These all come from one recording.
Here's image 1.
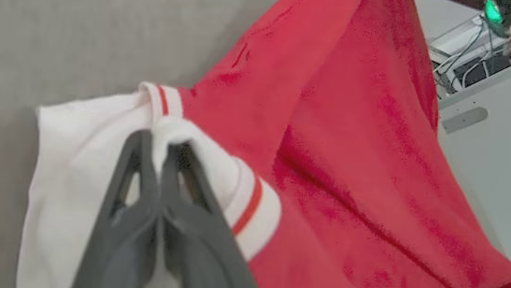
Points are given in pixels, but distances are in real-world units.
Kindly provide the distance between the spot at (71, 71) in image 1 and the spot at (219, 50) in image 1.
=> approx 10.2 cm
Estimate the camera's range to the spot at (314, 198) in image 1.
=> It's about 28.1 cm away.
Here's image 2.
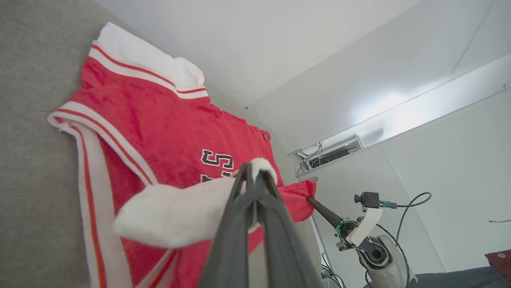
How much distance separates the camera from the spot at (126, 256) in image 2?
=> I'd say 15.1 cm.
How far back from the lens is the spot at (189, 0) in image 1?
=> That's 25.7 cm.
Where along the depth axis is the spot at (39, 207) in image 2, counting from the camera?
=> Its depth is about 12.1 cm.
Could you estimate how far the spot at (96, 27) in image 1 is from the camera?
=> Roughly 19.6 cm from the viewpoint.
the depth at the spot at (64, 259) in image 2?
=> Roughly 12.0 cm from the viewpoint.
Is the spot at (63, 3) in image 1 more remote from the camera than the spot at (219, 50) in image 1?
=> No
